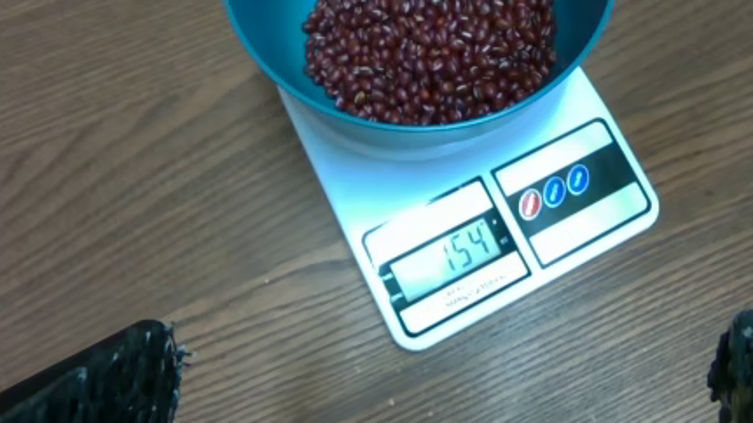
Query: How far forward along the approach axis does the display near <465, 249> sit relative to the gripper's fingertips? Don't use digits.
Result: One hundred sixty-six millimetres
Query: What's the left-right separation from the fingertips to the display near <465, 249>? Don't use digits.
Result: Six millimetres to the right
